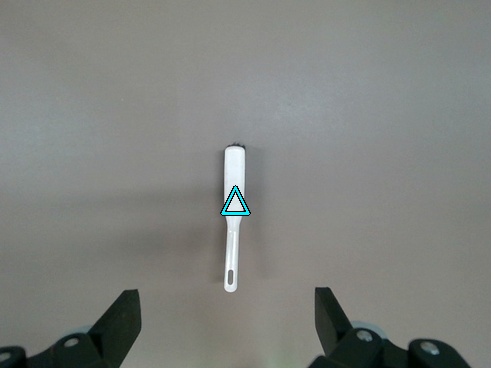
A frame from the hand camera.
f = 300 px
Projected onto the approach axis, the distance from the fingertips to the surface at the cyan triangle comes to 424 millimeters.
